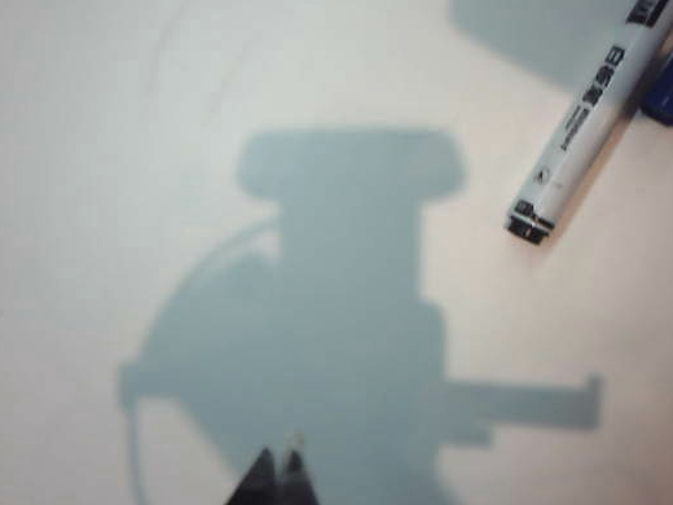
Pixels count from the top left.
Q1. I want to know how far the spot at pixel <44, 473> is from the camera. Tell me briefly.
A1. Maybe 27.2 centimetres.

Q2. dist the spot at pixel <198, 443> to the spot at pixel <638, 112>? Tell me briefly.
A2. Estimated: 21.7 centimetres.

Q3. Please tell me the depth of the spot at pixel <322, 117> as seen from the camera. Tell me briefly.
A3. Maybe 23.2 centimetres.

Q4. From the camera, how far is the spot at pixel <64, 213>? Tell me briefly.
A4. It's roughly 26.0 centimetres from the lens.

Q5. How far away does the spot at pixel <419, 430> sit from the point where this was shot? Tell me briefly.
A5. I'd estimate 23.4 centimetres.

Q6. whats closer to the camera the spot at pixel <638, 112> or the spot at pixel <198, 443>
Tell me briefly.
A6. The spot at pixel <638, 112> is nearer.

